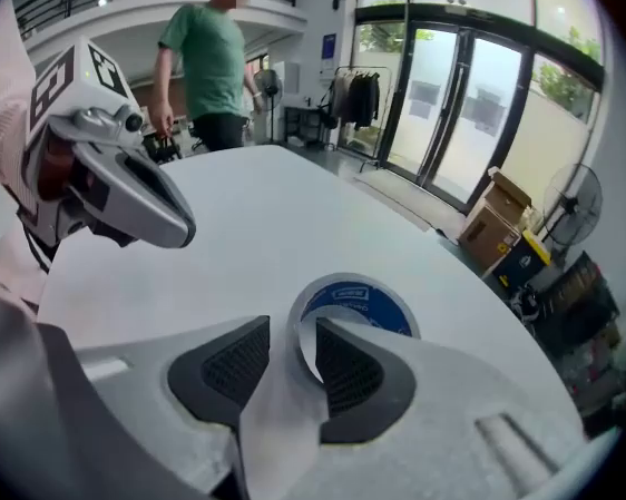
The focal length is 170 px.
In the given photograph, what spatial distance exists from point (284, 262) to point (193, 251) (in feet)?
0.43

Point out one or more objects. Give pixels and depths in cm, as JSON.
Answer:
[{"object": "white table", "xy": [275, 211], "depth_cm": 28.5}]

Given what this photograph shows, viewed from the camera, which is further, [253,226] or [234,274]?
[253,226]

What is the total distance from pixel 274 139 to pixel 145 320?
3.92 meters

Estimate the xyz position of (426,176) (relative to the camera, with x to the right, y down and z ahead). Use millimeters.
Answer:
(1665, -1025, 2107)

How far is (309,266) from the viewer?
0.720 feet

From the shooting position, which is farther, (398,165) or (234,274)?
(398,165)

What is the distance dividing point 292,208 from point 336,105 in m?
2.70

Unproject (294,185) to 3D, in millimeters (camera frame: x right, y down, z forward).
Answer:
(-38, -140, 346)

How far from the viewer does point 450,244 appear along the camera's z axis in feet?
4.91

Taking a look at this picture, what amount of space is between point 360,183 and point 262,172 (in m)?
2.00

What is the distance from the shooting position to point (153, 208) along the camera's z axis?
0.10m

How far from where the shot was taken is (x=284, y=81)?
233.1 centimetres

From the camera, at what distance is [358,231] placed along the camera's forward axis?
0.915ft

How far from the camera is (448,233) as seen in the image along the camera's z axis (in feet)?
5.26

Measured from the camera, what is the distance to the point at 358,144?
9.273ft

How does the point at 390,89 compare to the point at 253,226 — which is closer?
the point at 253,226

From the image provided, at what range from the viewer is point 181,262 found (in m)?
0.19
